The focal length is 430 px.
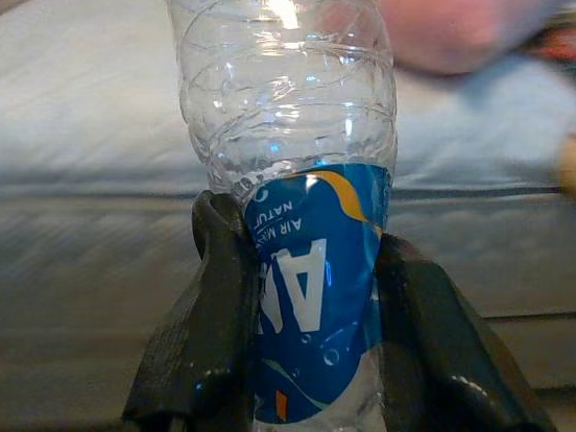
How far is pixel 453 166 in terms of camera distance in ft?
1.569

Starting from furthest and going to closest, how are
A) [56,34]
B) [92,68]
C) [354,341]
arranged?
[56,34] > [92,68] > [354,341]

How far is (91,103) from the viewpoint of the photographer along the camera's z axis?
46.1 cm

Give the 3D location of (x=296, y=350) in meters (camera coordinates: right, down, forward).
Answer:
(0.001, 0.024, 0.076)

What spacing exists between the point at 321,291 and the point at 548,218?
21.52 inches

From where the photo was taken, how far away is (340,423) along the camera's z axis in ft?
0.248

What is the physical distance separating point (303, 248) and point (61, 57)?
2.028 ft

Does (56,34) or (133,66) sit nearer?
(133,66)

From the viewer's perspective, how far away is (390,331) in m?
0.073

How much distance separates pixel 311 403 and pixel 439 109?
492 mm

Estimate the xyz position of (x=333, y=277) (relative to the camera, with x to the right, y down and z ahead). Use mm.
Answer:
(8, 11, 76)

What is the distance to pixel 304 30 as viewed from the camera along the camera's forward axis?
108 mm

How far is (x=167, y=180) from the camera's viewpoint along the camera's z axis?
440 mm

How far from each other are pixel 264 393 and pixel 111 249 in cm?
42.8

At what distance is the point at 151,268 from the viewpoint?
0.484 meters

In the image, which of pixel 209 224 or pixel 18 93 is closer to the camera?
pixel 209 224

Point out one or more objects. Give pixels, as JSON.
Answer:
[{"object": "clear plastic bottle", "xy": [283, 121]}]

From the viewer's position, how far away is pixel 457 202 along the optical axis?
0.494 metres
